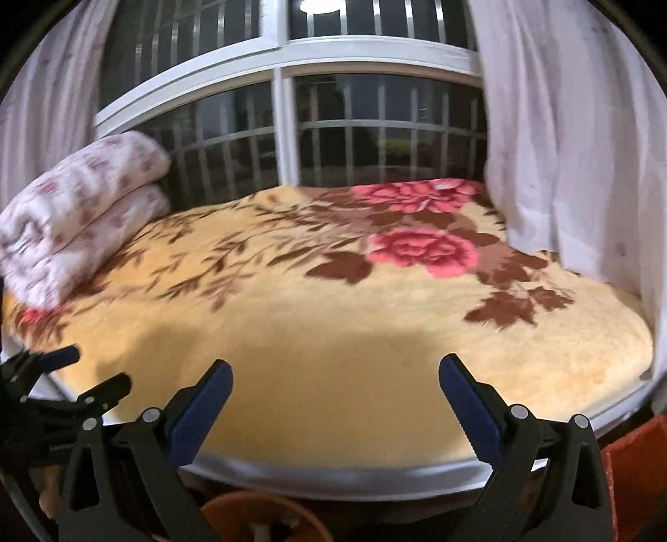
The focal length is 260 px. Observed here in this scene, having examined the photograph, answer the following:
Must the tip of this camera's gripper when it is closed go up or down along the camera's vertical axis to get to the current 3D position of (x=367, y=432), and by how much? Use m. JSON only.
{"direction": "down", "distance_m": 0.066}

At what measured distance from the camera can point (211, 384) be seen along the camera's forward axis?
0.288 feet

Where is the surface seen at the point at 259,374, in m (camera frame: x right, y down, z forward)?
(-0.065, 0.072, 0.203)

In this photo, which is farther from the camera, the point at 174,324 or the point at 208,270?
the point at 208,270

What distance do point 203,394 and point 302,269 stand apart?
12.69 inches

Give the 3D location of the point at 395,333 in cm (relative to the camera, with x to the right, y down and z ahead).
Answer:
(5.8, 4.3, 24.6)

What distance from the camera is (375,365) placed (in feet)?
0.690

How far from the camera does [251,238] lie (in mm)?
480

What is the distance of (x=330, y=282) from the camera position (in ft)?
1.199

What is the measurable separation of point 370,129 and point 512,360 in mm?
785

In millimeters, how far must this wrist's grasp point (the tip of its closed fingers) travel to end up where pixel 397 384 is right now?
88

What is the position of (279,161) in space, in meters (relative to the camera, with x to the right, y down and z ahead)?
(-0.165, -0.375, 0.676)

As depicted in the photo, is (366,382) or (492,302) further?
(492,302)

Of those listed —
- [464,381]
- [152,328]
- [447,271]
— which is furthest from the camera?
[447,271]

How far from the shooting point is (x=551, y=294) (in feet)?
0.957

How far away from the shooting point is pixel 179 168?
79.5 centimetres

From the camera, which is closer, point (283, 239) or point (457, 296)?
point (457, 296)

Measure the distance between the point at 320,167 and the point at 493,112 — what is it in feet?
1.888

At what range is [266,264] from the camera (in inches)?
16.08

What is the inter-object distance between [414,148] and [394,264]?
0.578 m

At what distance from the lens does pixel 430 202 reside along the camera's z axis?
60.7 cm

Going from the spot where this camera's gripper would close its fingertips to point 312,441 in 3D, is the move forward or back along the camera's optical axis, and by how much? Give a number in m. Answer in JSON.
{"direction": "forward", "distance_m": 0.033}

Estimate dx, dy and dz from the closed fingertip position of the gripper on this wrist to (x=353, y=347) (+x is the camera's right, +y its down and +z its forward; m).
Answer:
(0.015, 0.017, 0.101)

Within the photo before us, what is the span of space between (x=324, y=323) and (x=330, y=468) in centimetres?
14.8

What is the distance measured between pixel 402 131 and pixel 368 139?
0.384 ft

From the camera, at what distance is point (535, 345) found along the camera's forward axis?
0.650 ft

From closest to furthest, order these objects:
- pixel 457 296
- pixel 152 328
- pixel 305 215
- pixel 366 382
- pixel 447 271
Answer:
pixel 366 382
pixel 152 328
pixel 457 296
pixel 447 271
pixel 305 215
